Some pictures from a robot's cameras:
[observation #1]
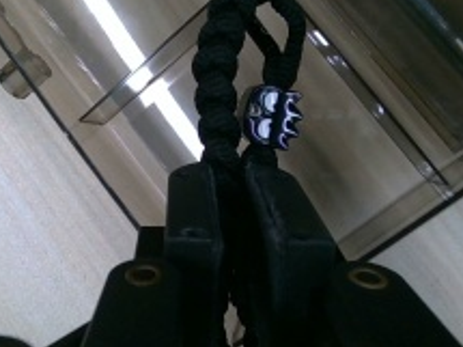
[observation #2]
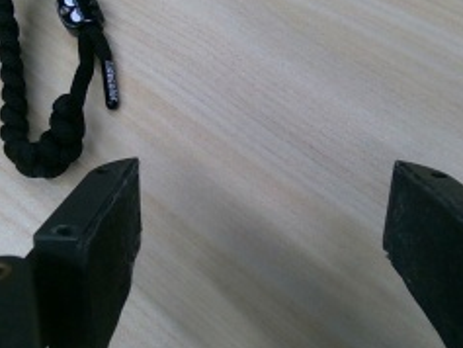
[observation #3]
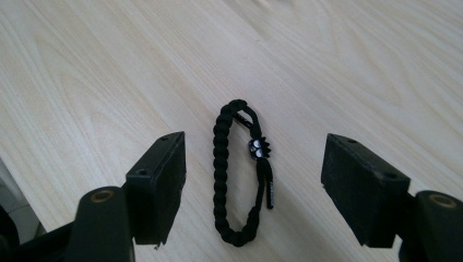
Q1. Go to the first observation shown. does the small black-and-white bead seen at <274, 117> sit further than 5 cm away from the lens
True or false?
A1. true

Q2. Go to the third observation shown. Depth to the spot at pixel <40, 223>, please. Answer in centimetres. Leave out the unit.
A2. 16.1

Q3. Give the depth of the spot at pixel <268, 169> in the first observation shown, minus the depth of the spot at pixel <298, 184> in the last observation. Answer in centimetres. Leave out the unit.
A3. -6.3

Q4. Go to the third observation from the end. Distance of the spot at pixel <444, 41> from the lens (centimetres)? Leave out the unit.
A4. 16.5

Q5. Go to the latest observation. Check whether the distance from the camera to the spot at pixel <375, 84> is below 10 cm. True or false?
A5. false

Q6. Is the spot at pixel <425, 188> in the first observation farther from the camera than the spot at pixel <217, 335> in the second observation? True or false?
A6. true

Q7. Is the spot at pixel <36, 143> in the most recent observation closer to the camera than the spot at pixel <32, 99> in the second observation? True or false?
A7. false

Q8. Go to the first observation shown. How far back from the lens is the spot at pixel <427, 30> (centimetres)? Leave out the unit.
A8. 16.5

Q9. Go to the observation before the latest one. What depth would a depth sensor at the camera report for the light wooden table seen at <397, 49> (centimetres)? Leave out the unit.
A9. 14.0

